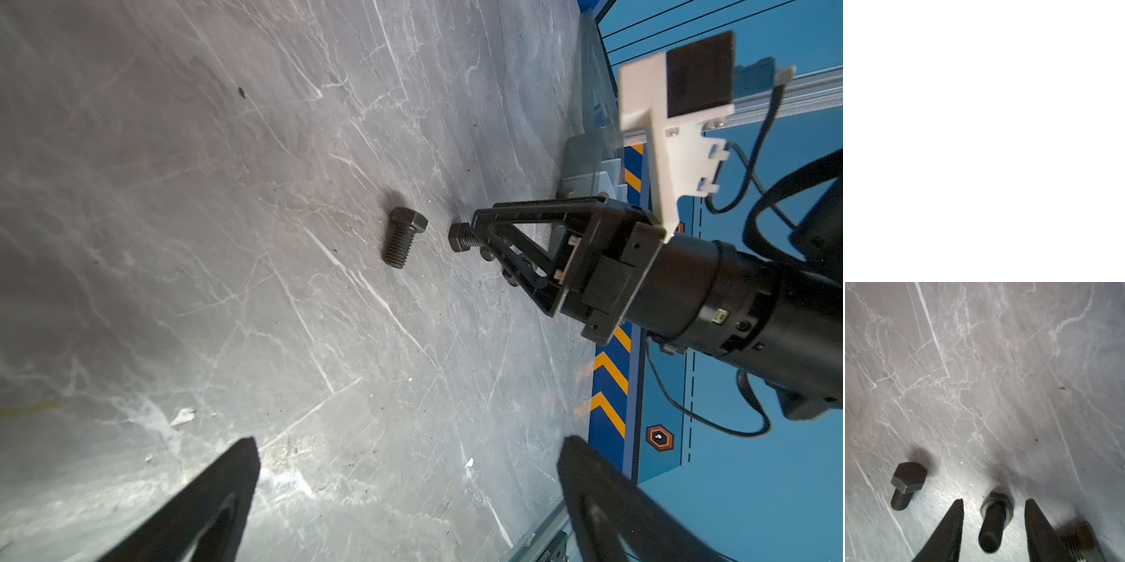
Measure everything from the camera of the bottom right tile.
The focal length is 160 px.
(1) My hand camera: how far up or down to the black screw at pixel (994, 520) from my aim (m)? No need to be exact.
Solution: down by 0.01
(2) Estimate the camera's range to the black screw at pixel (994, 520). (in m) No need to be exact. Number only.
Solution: 0.10
